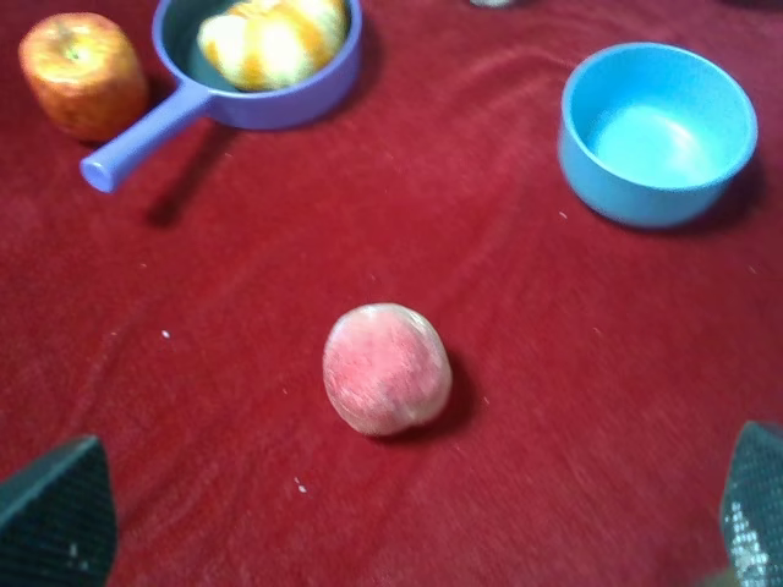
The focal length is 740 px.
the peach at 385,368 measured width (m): 0.07
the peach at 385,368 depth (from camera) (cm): 37
